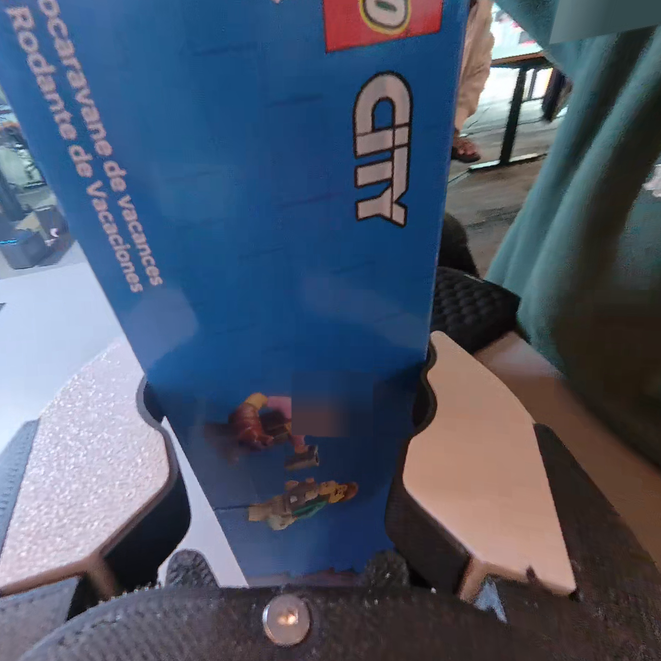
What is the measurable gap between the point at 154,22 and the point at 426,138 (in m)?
0.04

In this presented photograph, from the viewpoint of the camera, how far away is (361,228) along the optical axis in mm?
78

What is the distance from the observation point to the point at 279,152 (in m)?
0.07

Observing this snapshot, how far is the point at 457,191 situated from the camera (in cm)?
304.6

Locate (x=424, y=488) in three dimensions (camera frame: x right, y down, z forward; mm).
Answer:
(17, 30, 72)

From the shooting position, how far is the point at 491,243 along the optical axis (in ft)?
7.66

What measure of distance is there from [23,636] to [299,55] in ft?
0.29

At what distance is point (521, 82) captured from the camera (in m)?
3.04

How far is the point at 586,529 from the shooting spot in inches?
2.69

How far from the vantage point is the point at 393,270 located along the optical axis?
8.6cm

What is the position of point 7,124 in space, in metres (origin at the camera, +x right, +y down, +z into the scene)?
(-2.749, -1.736, 3.098)

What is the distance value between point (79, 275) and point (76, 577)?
62.8cm

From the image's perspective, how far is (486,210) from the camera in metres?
2.72

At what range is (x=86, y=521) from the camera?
59 mm

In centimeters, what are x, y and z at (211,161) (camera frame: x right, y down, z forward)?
(-2.0, -2.8, 6.5)
